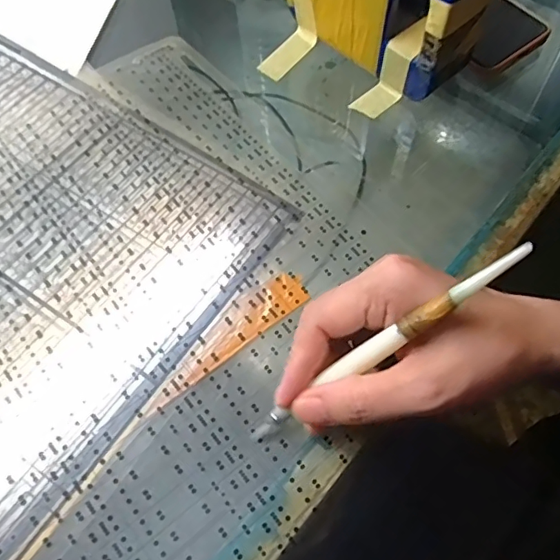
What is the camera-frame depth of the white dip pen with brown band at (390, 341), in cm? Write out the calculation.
Edges: (254, 432), (533, 245)
Physical size parallel to the image plane ≈ 14.6 cm
Size in the image = sqrt((533 - 254)^2 + (432 - 245)^2) = 336 px
Focal length ≈ 530 px
Depth = focal length * physical size / size in the image = 530 * 14.6 / 336 = 23.0 cm
